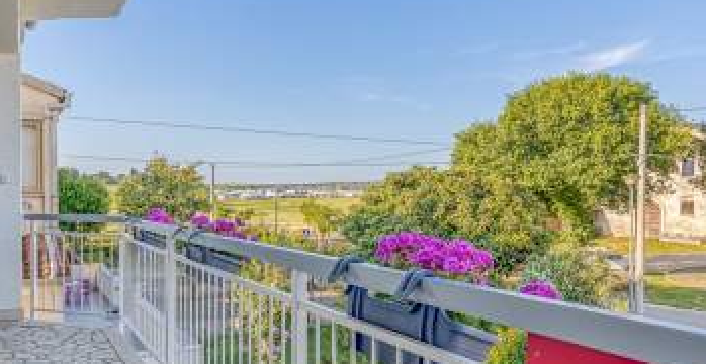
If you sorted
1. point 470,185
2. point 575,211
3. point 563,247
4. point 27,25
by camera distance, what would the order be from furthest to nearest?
point 575,211
point 470,185
point 563,247
point 27,25

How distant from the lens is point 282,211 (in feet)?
46.7

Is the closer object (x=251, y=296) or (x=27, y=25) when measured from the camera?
(x=251, y=296)

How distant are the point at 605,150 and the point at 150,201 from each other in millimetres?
14949

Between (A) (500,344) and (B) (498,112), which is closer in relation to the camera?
(A) (500,344)

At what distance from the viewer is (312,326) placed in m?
2.16

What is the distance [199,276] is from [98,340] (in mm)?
2279

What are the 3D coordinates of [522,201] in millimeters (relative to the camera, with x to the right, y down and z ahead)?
(4453, 527, 16985)

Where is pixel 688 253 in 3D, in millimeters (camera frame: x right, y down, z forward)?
(11925, 2590, 23159)

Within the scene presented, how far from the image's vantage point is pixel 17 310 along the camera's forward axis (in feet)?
17.9

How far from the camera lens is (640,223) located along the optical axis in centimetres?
1775

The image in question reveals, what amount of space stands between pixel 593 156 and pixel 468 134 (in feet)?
16.1

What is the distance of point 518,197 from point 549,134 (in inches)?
258

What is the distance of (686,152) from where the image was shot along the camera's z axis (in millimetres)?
22318

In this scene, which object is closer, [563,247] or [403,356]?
[403,356]

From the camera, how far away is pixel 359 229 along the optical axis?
15318 mm

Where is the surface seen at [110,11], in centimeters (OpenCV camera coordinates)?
(-204, -143, 531)

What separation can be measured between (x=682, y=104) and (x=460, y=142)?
7866 millimetres

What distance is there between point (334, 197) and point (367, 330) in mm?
15236

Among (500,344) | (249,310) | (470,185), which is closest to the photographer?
(500,344)

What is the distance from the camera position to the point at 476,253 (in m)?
3.09

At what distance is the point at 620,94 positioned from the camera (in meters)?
22.5

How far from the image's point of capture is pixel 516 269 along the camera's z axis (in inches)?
549
